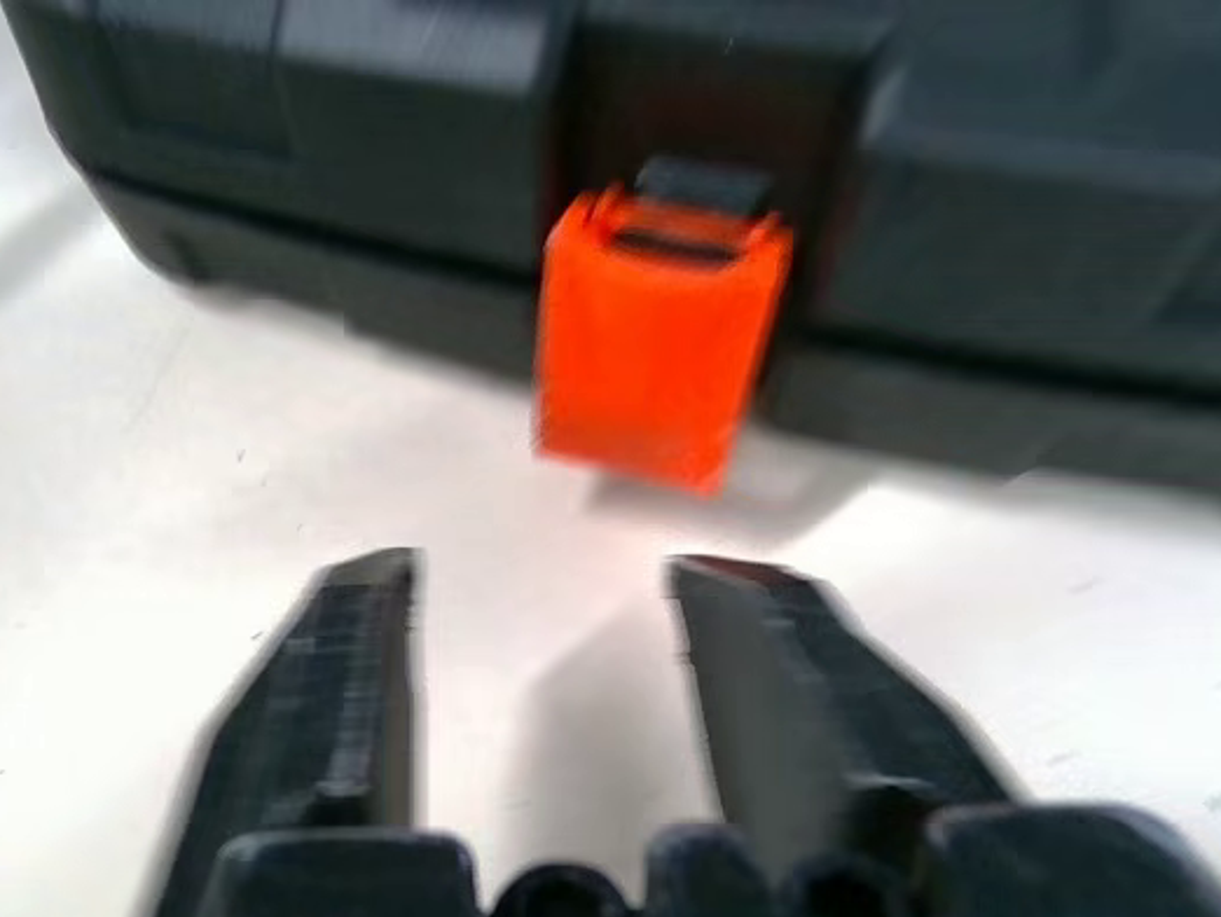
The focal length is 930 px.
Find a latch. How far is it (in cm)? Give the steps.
Pixel: (663, 340)
Edges: (612, 470), (691, 167)
Size in pixels = sqrt((691 - 612)**2 + (470 - 167)**2) = 313 px
True size ~ 4.0 cm
Depth = focal length * true size / size in pixels = 930 * 4.0 / 313 = 11.9 cm
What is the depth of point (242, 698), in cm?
7.3
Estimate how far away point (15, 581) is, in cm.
15.0
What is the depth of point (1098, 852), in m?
0.056
